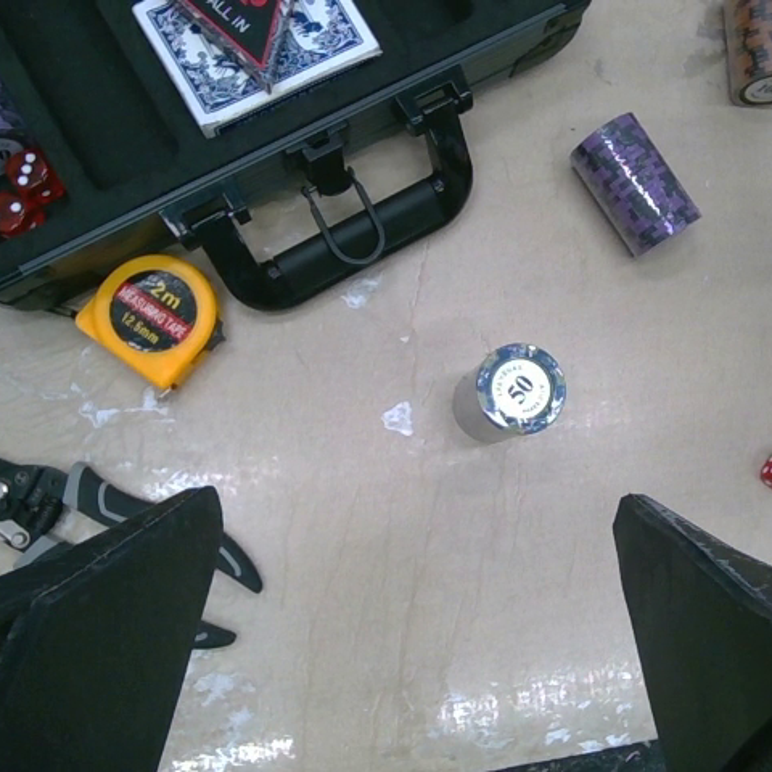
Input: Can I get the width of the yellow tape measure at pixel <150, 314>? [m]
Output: 0.057
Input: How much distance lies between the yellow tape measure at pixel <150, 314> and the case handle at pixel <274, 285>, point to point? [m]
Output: 0.059
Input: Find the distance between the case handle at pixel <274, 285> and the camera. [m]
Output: 0.335
